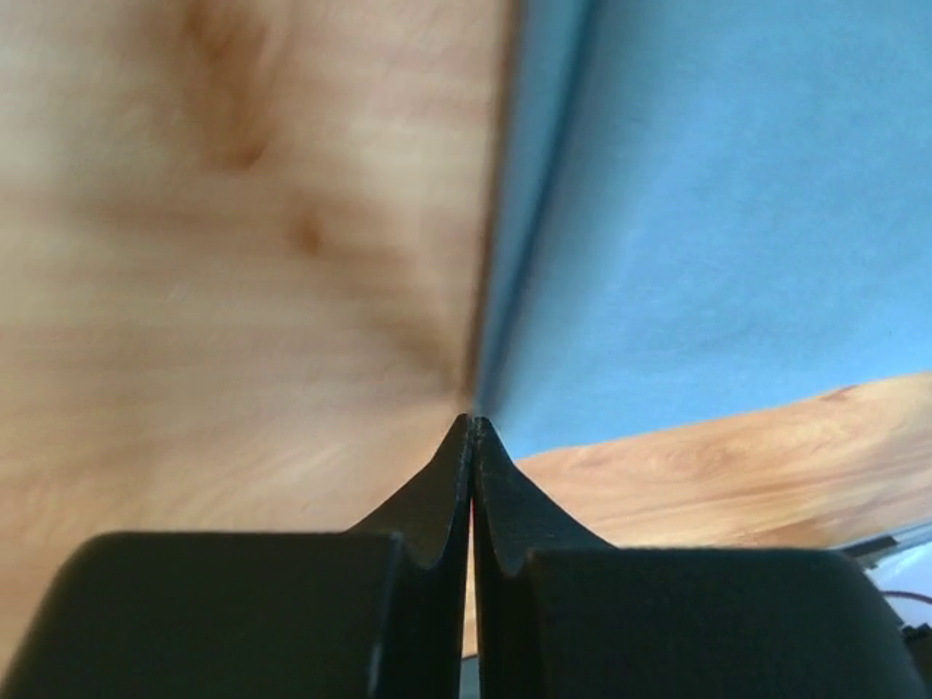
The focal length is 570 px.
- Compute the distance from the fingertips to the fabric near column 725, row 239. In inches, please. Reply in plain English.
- The gap is 3.3 inches.
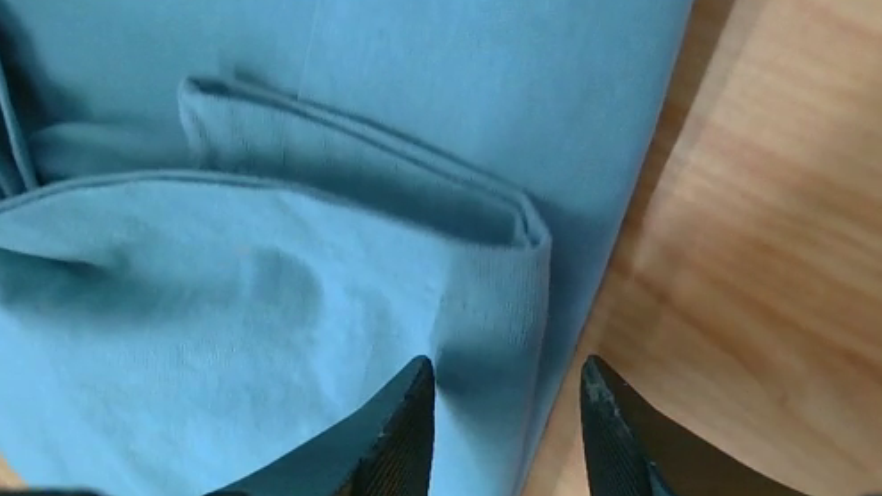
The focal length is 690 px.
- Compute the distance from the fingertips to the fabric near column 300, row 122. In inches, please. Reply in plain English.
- The gap is 2.9 inches.
